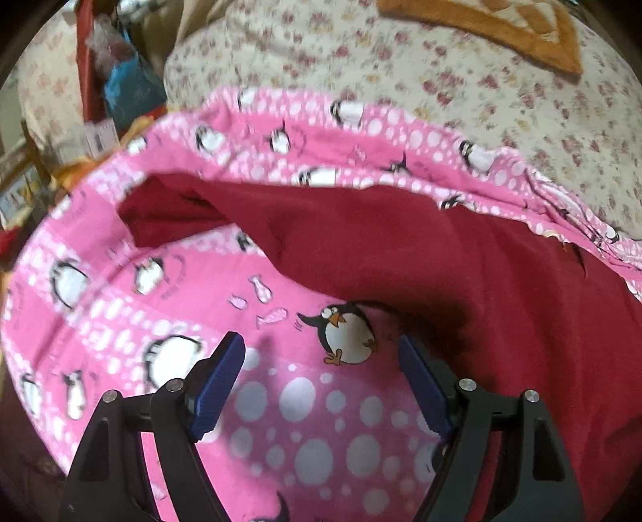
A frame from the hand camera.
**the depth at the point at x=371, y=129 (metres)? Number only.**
0.296

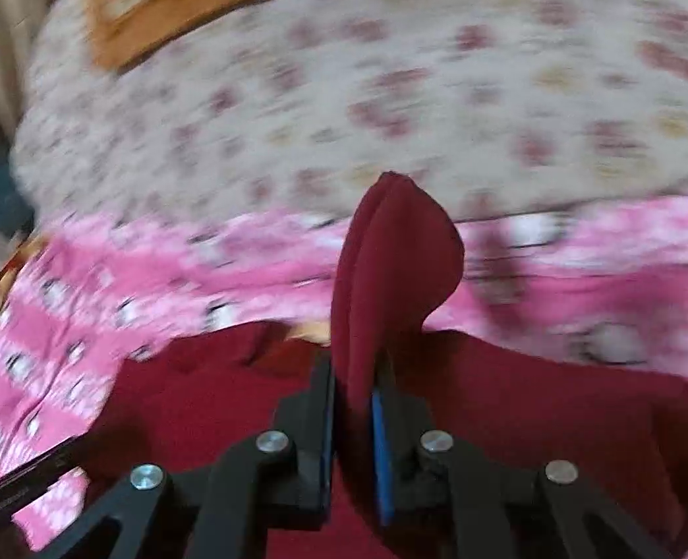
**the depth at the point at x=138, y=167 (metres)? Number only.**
0.496

